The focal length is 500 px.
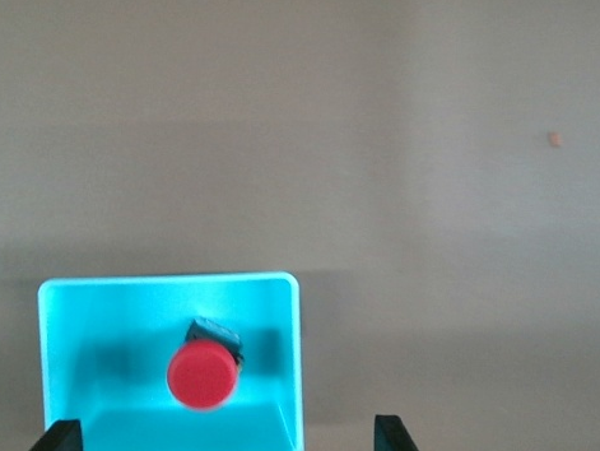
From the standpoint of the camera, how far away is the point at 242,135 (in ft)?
1.116

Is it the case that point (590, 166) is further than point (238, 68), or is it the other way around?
point (590, 166)

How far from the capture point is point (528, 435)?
0.365 meters

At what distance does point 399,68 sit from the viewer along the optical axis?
0.353 metres

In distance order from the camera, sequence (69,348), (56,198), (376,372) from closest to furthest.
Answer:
(69,348)
(56,198)
(376,372)

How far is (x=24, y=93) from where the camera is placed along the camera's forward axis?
323 mm

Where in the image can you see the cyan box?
(171, 289)

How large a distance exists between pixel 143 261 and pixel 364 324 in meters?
0.161

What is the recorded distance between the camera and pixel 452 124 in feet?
1.174

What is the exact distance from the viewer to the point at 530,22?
14.36 inches

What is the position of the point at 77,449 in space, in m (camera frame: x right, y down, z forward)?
(-0.066, 0.066, 0.138)

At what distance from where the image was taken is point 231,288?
0.339 m

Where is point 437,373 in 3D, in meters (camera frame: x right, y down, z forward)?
(0.098, 0.106, 0.357)

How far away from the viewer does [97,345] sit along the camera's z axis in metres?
0.327

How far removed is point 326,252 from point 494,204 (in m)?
0.125

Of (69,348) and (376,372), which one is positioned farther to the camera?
(376,372)

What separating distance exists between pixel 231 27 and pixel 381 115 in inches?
4.72

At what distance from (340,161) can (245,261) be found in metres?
0.096
